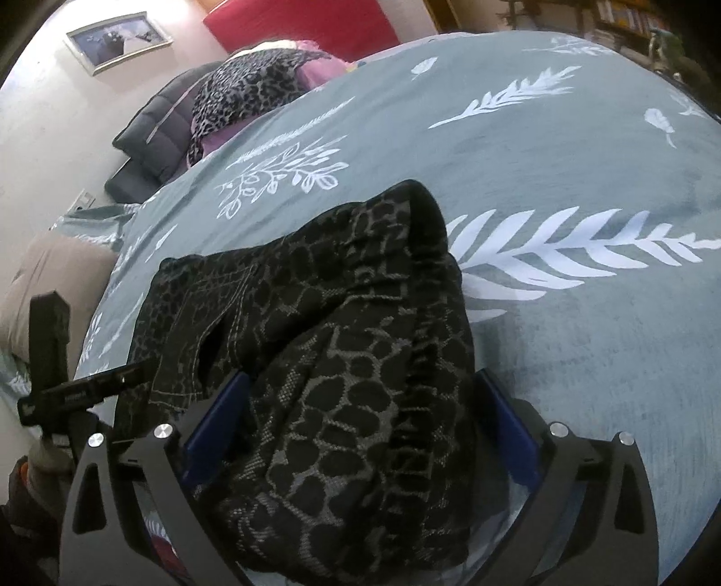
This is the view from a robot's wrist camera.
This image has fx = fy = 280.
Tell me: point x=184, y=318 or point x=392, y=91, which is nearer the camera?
Point x=184, y=318
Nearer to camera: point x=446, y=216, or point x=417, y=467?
Point x=417, y=467
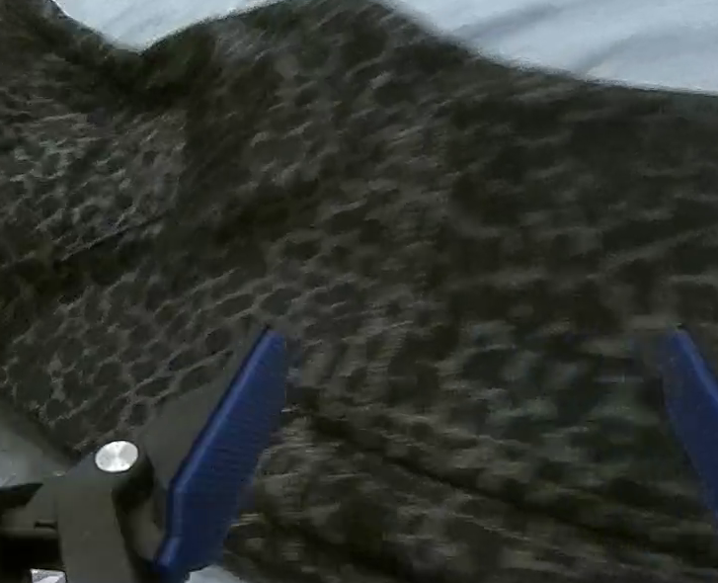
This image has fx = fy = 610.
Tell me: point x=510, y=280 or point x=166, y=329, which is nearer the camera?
Point x=510, y=280
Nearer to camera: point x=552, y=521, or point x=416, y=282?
Point x=552, y=521
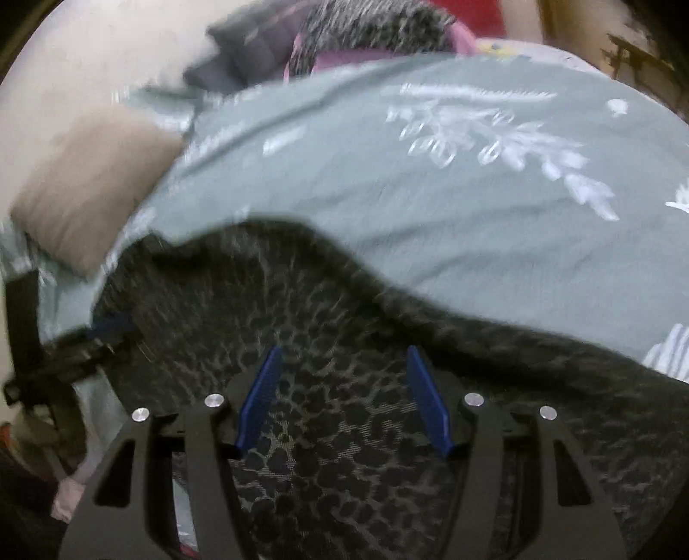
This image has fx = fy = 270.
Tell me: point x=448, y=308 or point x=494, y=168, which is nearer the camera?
Point x=448, y=308
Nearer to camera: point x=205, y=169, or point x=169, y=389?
Point x=169, y=389
